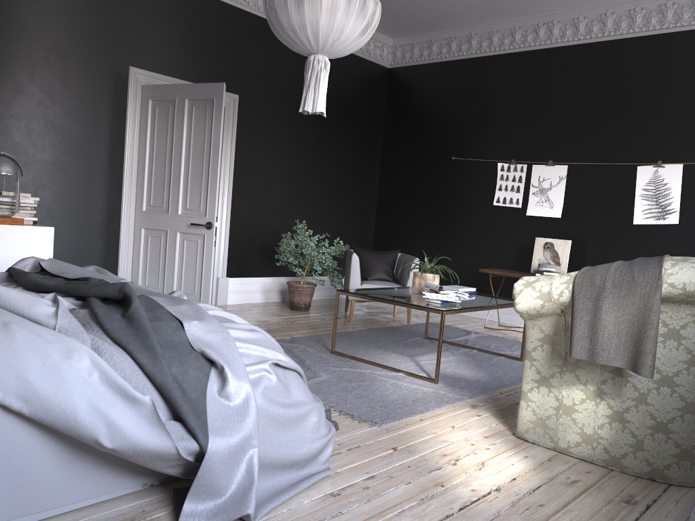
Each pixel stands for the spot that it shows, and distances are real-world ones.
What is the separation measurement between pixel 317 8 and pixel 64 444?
9.25 ft

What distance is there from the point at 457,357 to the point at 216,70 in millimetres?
4247

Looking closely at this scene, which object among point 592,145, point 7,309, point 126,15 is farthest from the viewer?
point 592,145

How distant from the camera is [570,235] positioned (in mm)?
7364

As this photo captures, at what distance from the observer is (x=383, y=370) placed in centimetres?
478

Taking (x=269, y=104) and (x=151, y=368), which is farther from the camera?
(x=269, y=104)

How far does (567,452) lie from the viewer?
10.7 feet

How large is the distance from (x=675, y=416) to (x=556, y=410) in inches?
22.7

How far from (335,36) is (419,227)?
17.1 ft

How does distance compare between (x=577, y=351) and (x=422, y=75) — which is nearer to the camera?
(x=577, y=351)

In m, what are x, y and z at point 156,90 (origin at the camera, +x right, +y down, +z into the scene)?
(-1.97, -1.87, 6.20)

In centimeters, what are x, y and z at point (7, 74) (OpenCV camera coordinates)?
(-302, -176, 534)

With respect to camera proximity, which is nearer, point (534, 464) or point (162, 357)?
point (162, 357)

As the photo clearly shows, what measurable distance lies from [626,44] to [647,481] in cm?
563

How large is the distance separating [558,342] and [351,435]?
123 centimetres

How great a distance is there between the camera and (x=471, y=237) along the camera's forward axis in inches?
326

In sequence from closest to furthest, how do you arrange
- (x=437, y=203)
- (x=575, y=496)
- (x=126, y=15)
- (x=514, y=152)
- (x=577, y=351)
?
(x=575, y=496), (x=577, y=351), (x=126, y=15), (x=514, y=152), (x=437, y=203)

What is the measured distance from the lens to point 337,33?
380cm

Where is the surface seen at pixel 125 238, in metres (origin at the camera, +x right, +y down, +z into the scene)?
(-2.33, -0.36, 6.33)

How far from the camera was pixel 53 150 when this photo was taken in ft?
18.7

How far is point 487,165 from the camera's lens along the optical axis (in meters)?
8.10

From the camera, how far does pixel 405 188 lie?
29.6 feet

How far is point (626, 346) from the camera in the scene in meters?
2.87
